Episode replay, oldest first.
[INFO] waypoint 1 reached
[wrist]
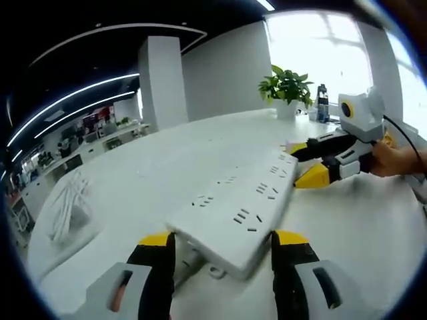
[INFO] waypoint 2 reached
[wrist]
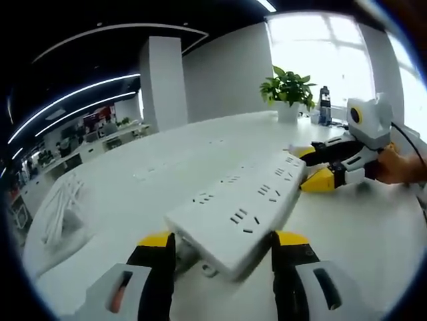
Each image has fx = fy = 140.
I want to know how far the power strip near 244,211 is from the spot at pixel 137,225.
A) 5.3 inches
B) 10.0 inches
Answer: A)
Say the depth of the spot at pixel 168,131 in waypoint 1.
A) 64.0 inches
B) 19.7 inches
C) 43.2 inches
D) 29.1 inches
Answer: D)
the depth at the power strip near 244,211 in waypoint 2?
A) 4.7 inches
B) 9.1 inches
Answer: A)
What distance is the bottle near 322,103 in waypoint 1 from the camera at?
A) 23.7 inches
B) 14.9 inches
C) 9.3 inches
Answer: A)
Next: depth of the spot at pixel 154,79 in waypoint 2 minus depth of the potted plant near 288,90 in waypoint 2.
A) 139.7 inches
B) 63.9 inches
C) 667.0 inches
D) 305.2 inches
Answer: B)
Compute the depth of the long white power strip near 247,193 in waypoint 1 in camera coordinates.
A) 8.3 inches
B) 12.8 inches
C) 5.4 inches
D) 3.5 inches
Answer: C)
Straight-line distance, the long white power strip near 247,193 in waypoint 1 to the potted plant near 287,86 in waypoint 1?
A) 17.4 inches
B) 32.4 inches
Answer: B)
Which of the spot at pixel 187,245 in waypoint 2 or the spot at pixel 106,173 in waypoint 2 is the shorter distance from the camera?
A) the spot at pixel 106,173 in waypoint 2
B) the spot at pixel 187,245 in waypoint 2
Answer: B)
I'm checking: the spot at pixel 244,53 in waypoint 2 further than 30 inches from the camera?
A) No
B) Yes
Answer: B)
